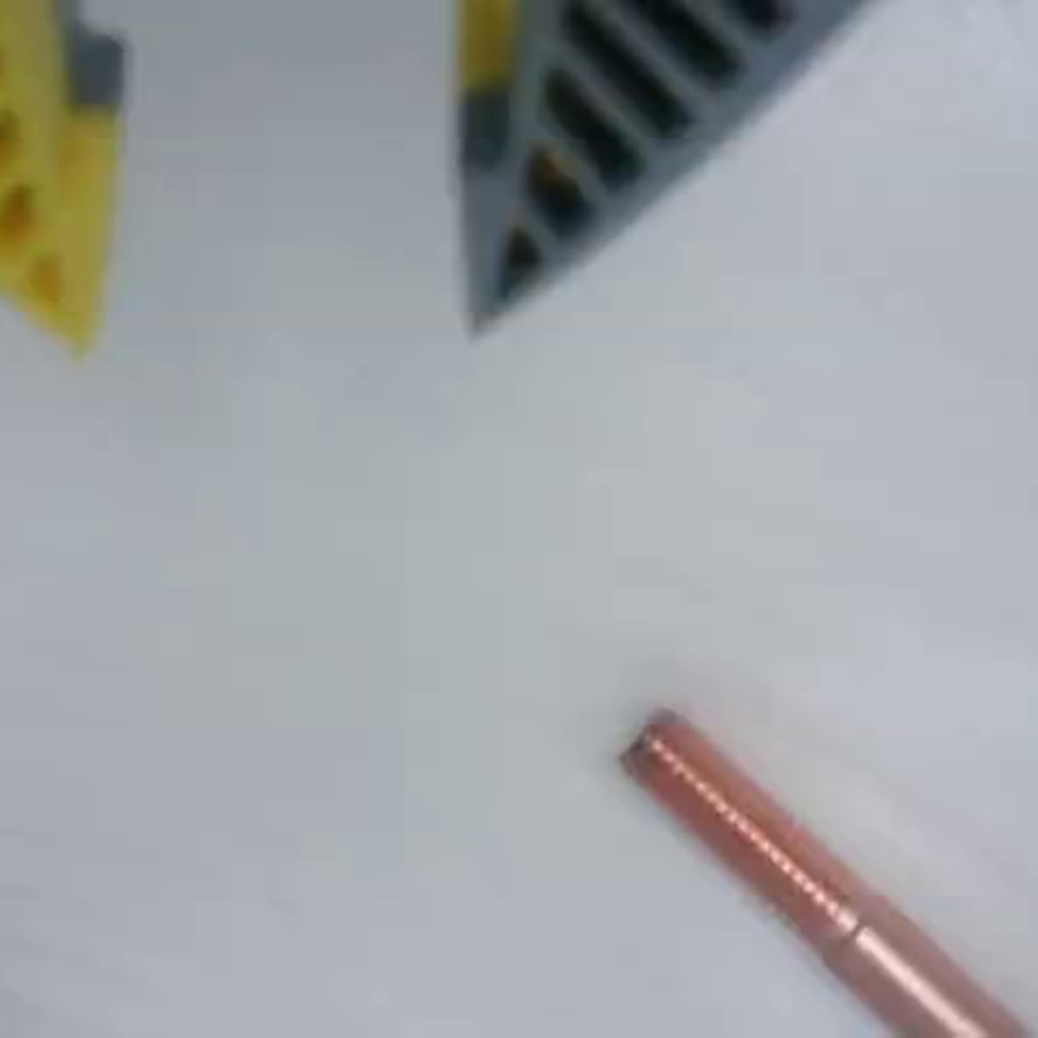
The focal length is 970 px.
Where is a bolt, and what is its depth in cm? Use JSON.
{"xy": [807, 876], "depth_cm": 18.7}
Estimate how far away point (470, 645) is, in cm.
20.0
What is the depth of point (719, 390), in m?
0.194
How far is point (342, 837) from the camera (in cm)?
19.7
